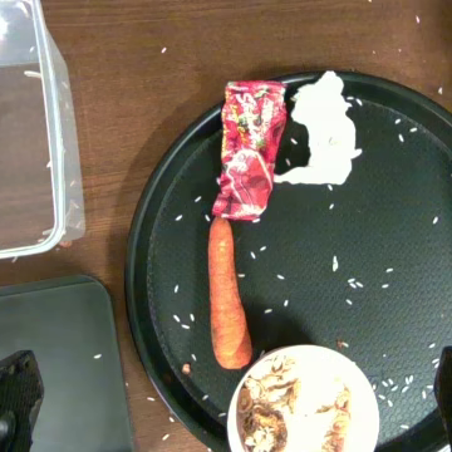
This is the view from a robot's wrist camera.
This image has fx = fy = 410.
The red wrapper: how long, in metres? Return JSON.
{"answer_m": 0.117}
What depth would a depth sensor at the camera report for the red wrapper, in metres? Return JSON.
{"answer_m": 0.350}
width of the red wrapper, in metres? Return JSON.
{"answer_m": 0.047}
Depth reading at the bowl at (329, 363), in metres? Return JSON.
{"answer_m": 0.347}
